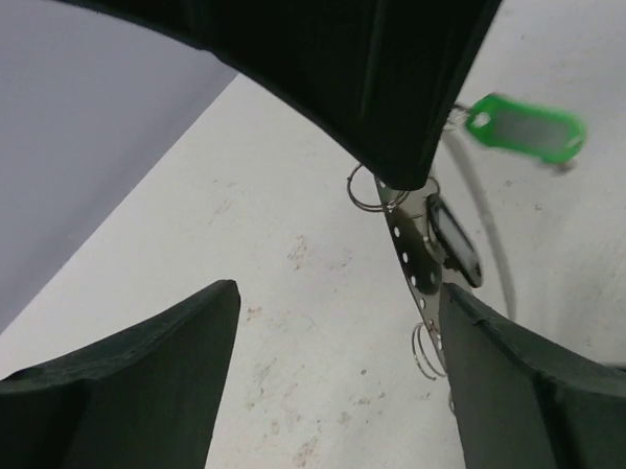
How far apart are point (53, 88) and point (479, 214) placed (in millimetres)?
555

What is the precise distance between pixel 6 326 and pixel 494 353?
2.361 ft

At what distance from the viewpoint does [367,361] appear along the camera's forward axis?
1.038ft

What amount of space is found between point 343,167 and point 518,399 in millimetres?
389

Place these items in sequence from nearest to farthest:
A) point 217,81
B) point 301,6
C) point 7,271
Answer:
point 301,6 → point 7,271 → point 217,81

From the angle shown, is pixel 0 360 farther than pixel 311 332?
Yes

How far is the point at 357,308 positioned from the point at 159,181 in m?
0.40

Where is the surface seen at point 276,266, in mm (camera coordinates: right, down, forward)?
(-33, 30, 420)

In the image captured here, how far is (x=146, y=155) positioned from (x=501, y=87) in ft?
1.71

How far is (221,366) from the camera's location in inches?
5.28

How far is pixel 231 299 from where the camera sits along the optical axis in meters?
0.14

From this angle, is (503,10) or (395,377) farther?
(503,10)

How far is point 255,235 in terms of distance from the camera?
0.46 meters

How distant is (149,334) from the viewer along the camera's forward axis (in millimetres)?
99

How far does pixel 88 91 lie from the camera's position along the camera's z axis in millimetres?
631

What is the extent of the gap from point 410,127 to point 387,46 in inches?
1.06

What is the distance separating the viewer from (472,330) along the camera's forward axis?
4.19 inches

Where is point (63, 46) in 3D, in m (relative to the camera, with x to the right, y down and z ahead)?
(-0.313, -0.236, 0.595)

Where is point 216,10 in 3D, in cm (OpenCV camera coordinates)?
(-2.0, -4.7, 9.8)

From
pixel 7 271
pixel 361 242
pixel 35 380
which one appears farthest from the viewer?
pixel 7 271

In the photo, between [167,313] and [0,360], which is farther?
[0,360]

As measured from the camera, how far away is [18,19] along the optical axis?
559 mm

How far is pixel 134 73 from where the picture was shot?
0.66 metres
